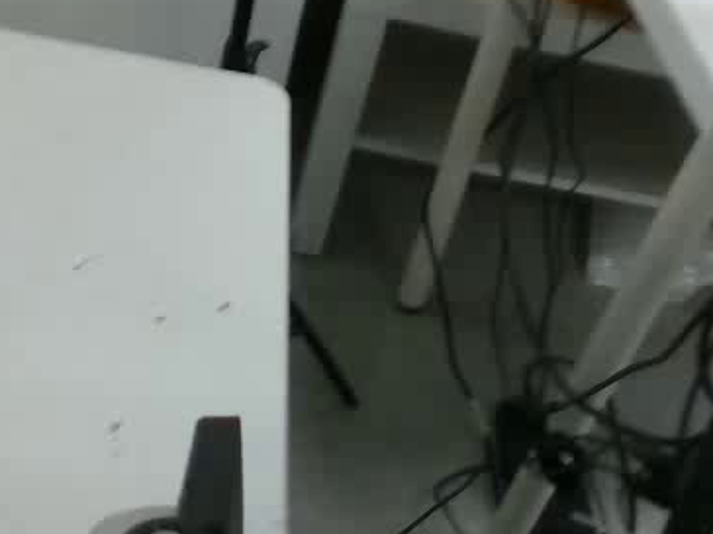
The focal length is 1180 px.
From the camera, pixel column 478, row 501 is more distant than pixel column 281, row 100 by 0.4 m.
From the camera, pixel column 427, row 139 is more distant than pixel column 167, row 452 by 0.9 m.
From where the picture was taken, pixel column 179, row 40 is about 1.4 m away.
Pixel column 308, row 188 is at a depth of 1.6 m.
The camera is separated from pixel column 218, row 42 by 1.4 m.
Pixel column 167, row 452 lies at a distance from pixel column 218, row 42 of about 0.8 m.
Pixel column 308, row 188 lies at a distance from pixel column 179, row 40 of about 0.3 m.
